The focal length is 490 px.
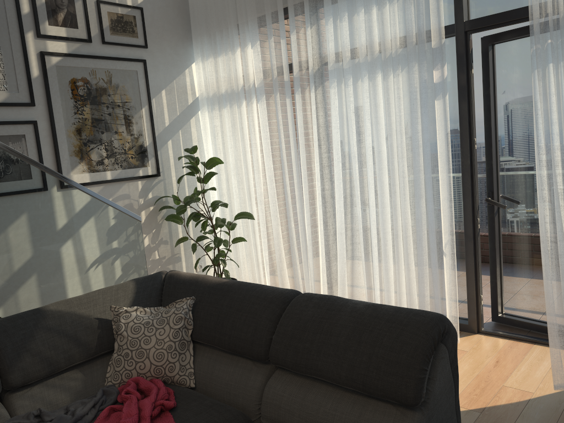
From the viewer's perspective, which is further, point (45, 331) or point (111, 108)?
point (111, 108)

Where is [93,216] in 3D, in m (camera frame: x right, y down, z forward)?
(-1.00, 0.02, 2.61)

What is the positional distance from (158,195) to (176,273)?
177cm

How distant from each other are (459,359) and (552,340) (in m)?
0.64

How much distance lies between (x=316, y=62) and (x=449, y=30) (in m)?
0.96

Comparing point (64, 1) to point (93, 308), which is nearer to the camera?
point (93, 308)

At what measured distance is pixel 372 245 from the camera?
3521 millimetres

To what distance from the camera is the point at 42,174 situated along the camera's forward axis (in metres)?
2.40

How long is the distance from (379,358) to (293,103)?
2900 millimetres

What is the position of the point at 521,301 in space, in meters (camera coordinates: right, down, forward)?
(1.63, 0.61, 3.32)

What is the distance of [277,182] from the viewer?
160 inches

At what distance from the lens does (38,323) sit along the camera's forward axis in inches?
83.3

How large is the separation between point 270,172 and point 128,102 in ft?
4.25

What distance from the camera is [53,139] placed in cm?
357

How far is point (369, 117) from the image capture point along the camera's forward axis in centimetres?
338

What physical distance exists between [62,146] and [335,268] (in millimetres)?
2244

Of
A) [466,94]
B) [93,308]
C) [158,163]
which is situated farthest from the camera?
[158,163]

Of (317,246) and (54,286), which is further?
(317,246)

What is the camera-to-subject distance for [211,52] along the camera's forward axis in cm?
429

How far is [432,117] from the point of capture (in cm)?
310

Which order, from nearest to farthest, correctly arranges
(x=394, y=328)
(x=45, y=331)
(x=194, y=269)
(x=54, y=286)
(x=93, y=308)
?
(x=394, y=328) → (x=45, y=331) → (x=93, y=308) → (x=54, y=286) → (x=194, y=269)

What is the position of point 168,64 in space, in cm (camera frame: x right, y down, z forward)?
(-100, -130, 431)

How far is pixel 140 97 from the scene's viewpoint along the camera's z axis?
4.09 meters
